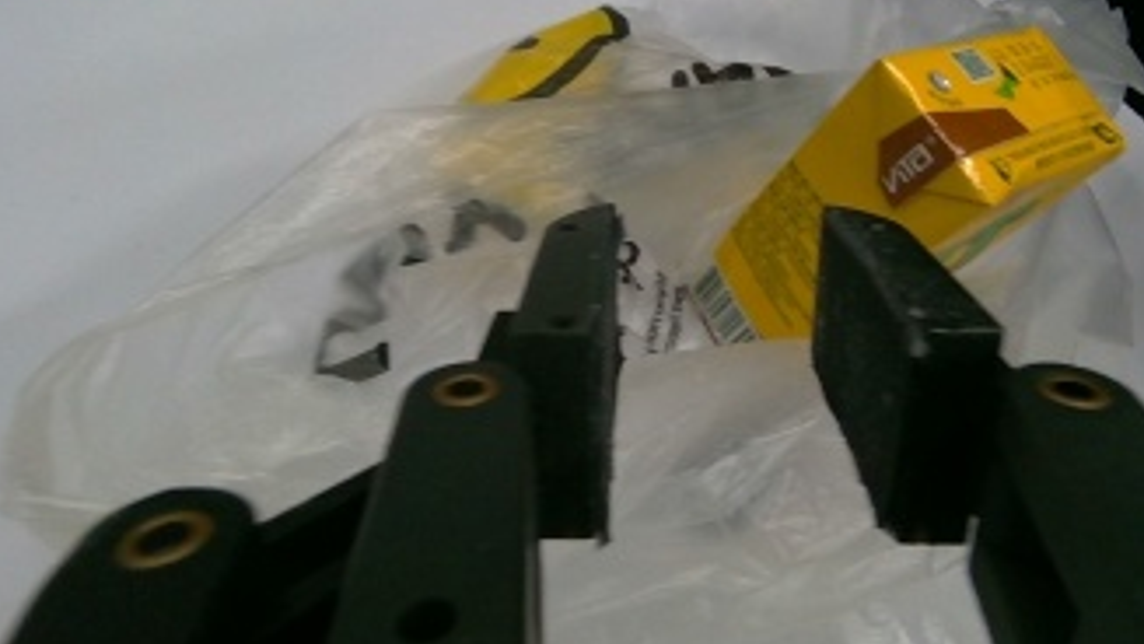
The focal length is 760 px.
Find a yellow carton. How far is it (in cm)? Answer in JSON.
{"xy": [970, 127], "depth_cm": 16.0}
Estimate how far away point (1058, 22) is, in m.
0.314
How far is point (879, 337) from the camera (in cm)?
8.2
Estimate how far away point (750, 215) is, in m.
0.211
